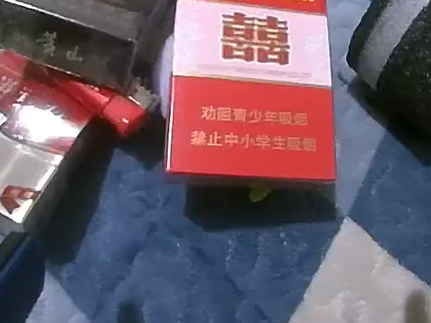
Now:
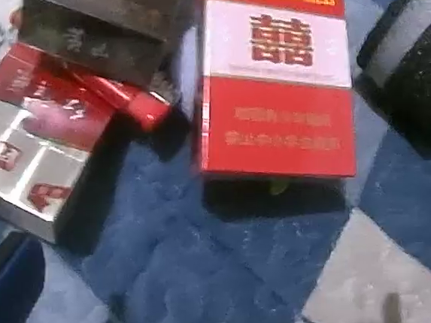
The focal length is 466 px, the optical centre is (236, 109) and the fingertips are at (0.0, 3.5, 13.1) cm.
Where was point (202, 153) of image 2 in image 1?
[168, 155]
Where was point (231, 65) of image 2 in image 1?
[199, 64]
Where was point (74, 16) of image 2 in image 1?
[48, 20]
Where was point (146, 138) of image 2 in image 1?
[130, 145]
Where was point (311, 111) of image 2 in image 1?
[287, 110]
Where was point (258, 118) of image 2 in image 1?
[228, 118]
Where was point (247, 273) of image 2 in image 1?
[228, 285]
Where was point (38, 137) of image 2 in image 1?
[15, 140]
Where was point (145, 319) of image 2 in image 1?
out of view
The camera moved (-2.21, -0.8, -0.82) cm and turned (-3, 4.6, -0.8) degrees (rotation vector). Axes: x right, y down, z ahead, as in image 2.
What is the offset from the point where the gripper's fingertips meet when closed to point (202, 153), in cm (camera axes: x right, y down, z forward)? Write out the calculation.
In image 1: (168, 155)
Lens distortion: small
With the camera's turn undone = (168, 155) rotated by (3, -4.6, 0.8) degrees = (129, 130)
Parallax in x = 129 - 202 = -73 px
Pixels from centre = 129 - 236 = -107 px
Depth = (focal length * move right - pixels from centre * move ahead) / parallax = (466 * (-2.21) - (-107) * (-0.82)) / (-73) = (-1029.86 - 87.74) / (-73) = -1117.6 / (-73) = 15.3 cm
Right of the camera = (x - centre x) * depth / focal length = (202 - 236) * 15.3 / 466 = -1.1 cm
Down from the camera = (y - centre y) * depth / focal length = (153 - 109) * 15.3 / 466 = 1.4 cm
Offset = (right, down, depth) - fingertips = (-1.1, 1.4, 15.3) - (0.0, 3.5, 13.1) = (-1.1, -2.1, 2.2) cm
If I closed now, would that point be between the fingertips? no
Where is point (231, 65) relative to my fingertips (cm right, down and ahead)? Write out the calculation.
In image 1: (199, 64)
Lens distortion: small
With the camera's turn undone = (199, 64) rotated by (3, -4.6, 0.8) degrees = (161, 38)
Parallax in x = 161 - 231 = -70 px
Pixels from centre = 161 - 236 = -75 px
Depth = (focal length * move right - pixels from centre * move ahead) / parallax = (466 * (-2.21) - (-75) * (-0.82)) / (-70) = (-1029.86 - 61.5) / (-70) = -1091.36 / (-70) = 15.6 cm
Right of the camera = (x - centre x) * depth / focal length = (231 - 236) * 15.6 / 466 = -0.2 cm
Down from the camera = (y - centre y) * depth / focal length = (65 - 109) * 15.6 / 466 = -1.5 cm
Offset = (right, down, depth) - fingertips = (-0.2, -1.5, 15.6) - (0.0, 3.5, 13.1) = (-0.2, -5.0, 2.5) cm
If I closed now, would that point be between the fingertips? no
